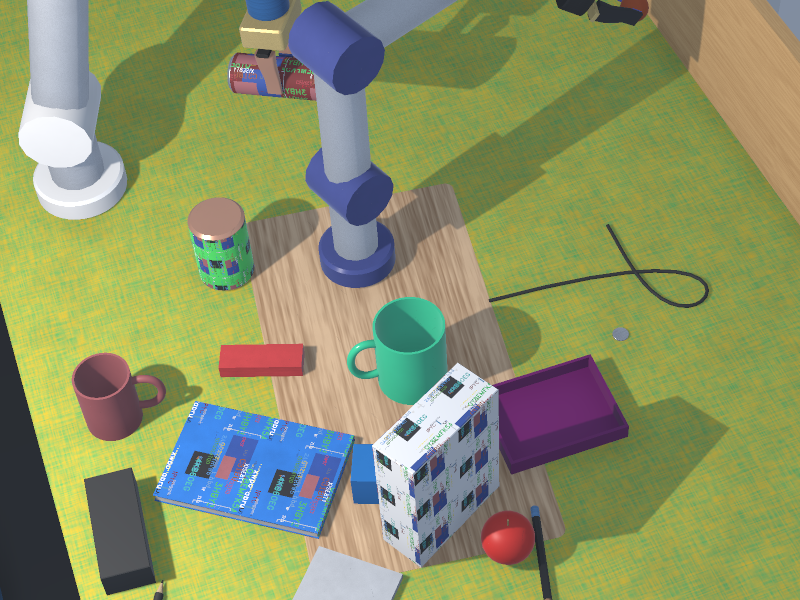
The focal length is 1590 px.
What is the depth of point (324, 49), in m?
1.79
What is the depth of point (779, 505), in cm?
185.8
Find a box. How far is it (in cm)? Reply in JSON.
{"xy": [438, 463], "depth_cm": 171.3}
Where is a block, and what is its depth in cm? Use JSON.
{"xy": [119, 531], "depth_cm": 183.7}
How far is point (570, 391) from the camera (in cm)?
197.1
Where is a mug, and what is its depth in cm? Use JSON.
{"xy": [405, 334], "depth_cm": 200.1}
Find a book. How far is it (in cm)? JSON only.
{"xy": [255, 469], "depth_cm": 191.2}
